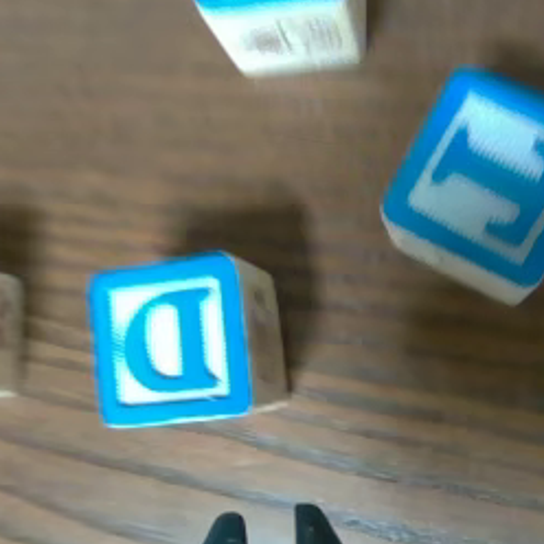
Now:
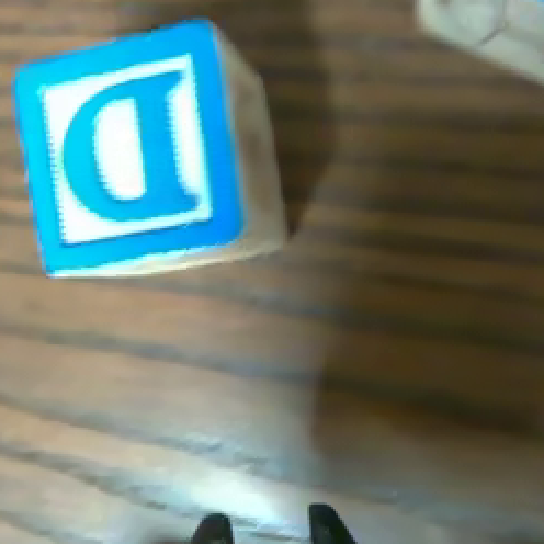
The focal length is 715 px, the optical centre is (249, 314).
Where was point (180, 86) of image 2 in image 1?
[209, 299]
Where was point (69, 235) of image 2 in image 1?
[124, 398]
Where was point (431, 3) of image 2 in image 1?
[396, 239]
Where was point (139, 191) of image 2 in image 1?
[177, 371]
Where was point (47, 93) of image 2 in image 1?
[113, 295]
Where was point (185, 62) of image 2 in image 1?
[213, 282]
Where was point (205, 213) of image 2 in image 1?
[224, 391]
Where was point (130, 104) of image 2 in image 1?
[173, 309]
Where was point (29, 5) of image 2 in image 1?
[101, 206]
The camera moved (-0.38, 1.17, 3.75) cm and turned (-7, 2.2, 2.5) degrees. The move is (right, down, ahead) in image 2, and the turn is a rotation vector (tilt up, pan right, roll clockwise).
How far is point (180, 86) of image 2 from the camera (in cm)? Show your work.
Match in image 1: (209, 299)
Lens distortion: small
Corrected for the turn = (209, 299) rotated by (7, -2.2, -2.5) degrees = (178, 213)
Shift in y = 213 - 86 = 127 px
Pixels from centre = 213 - 314 = -101 px
Depth = (focal length × move down - pixels from centre × move ahead) / shift = (715 × 1.17 - (-101) × 3.75) / 127 = (836.55 - (-378.75)) / 127 = 1215.3 / 127 = 9.6 cm
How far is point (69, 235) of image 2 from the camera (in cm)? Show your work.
Match in image 1: (124, 398)
Lens distortion: small
Corrected for the turn = (124, 398) rotated by (7, -2.2, -2.5) degrees = (98, 317)
Shift in y = 317 - 235 = 82 px
Pixels from centre = 317 - 314 = 3 px
Depth = (focal length × move down - pixels from centre × move ahead) / shift = (715 × 1.17 - 3 × 3.75) / 82 = (836.55 - 11.25) / 82 = 825.3 / 82 = 10.1 cm
